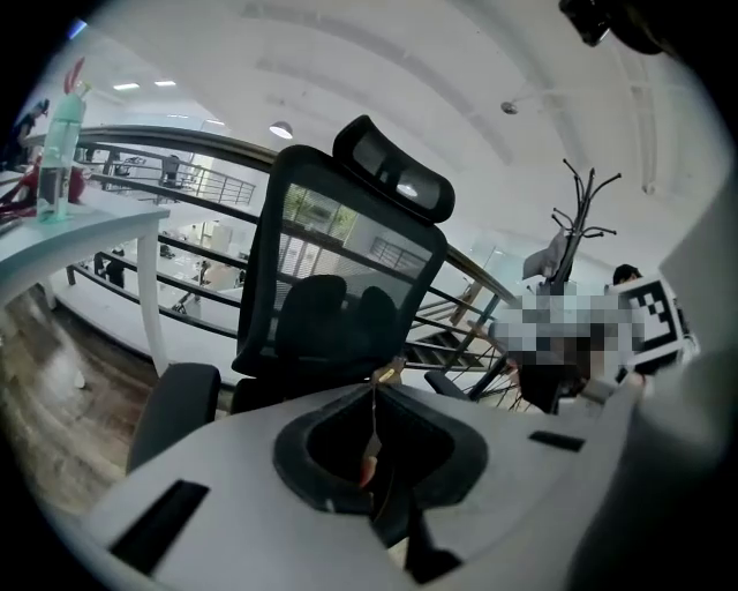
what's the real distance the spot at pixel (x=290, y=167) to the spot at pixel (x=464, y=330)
Approximately 1.233 m.
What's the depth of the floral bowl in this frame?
I can't tell, because I don't see any floral bowl.
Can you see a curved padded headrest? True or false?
true
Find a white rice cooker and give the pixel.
This photo doesn't show any white rice cooker.
